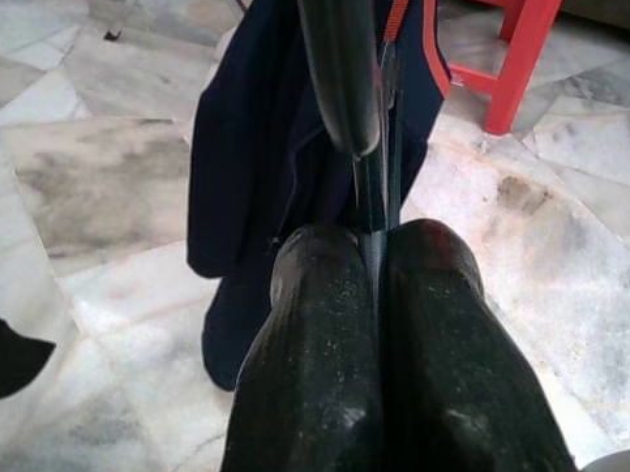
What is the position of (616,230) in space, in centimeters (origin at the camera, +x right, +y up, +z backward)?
(61.2, 1.2, -104.7)

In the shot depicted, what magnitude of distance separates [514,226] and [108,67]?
91.0 centimetres

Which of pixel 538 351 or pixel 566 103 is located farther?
pixel 566 103

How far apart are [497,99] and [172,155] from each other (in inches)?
26.36

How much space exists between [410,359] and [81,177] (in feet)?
3.367

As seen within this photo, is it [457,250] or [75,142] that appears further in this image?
[75,142]

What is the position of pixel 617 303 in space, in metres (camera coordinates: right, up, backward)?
(0.562, -0.124, -0.962)

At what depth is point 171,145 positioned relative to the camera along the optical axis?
3.390 ft

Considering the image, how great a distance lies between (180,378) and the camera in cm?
81.5

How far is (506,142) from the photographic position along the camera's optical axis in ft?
3.692

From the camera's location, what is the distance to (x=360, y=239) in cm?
8.6

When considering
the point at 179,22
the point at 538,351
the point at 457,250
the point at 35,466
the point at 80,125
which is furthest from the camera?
the point at 179,22

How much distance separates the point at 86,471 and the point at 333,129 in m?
0.819

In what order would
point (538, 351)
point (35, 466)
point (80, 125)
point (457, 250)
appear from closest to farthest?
point (457, 250) < point (35, 466) < point (538, 351) < point (80, 125)

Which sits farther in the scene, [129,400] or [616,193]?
[616,193]

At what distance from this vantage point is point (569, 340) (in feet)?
2.999

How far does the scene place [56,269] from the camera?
0.888m

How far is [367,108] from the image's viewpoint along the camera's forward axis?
0.219 feet

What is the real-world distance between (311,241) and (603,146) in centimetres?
127.8

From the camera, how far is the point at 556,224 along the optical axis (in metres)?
1.041

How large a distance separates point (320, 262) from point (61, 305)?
887mm

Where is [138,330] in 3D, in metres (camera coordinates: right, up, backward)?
(-0.278, -0.149, -0.847)

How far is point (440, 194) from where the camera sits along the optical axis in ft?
3.383
